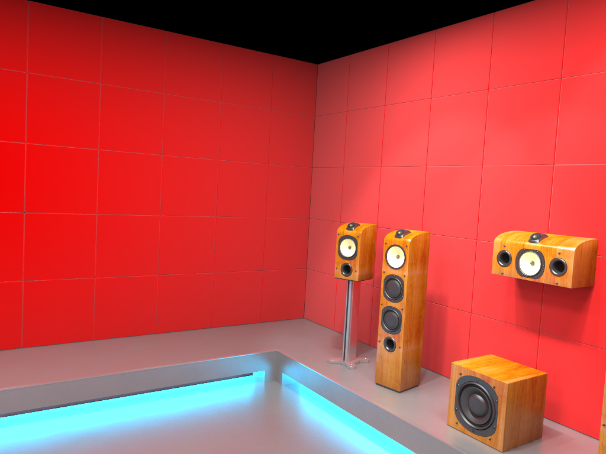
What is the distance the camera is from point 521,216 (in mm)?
3255

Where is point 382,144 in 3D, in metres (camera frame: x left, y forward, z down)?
(-0.65, 4.32, -0.68)

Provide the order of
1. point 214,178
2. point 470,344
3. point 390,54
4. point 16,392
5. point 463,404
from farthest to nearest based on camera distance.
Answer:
point 214,178 > point 390,54 > point 470,344 > point 16,392 > point 463,404

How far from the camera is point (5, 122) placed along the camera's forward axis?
3.68 meters

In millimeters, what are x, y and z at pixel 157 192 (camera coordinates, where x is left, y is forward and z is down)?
(1196, 4320, -285)

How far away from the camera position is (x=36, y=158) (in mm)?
3809

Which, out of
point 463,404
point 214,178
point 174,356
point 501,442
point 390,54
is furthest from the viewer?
point 214,178

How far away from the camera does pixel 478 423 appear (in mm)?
2770

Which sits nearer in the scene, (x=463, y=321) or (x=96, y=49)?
(x=463, y=321)

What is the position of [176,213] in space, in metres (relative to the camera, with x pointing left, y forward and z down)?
(1.07, 4.43, -0.11)

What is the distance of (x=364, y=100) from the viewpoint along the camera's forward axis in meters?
4.51

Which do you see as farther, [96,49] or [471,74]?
[96,49]

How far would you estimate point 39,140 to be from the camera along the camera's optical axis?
3.81 metres

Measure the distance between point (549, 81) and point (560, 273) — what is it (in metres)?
1.15

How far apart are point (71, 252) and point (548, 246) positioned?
3303mm

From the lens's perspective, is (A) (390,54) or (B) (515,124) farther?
(A) (390,54)

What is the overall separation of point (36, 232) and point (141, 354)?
118 cm

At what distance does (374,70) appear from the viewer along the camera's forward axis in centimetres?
440

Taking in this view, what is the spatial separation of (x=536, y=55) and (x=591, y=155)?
73 centimetres

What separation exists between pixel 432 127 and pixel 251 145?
66.1 inches

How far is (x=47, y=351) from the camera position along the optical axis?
3.82 meters

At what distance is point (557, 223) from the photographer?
3.06 metres

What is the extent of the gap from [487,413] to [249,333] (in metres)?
2.33
